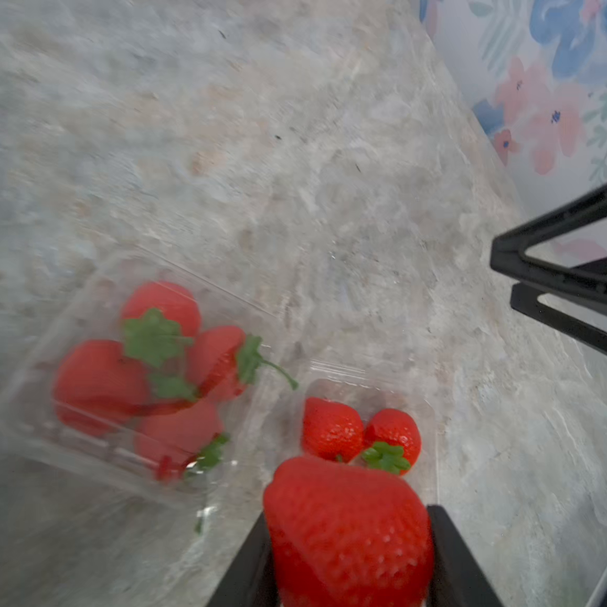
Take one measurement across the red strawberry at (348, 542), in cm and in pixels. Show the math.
Actual span ≈ 3.4 cm
Edge pixels: (272, 542), (432, 542)
Span in pixels = 432 − 272 = 160 px
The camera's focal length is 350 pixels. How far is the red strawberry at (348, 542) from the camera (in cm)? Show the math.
Depth = focal length × actual span ÷ span in pixels = 350 × 3.4 ÷ 160 = 7.4 cm
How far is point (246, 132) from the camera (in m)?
0.293
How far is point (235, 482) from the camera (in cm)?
20.3
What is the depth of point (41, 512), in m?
0.163
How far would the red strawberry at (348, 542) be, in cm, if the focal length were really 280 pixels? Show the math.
Depth = focal length × actual span ÷ span in pixels = 280 × 3.4 ÷ 160 = 6.0 cm
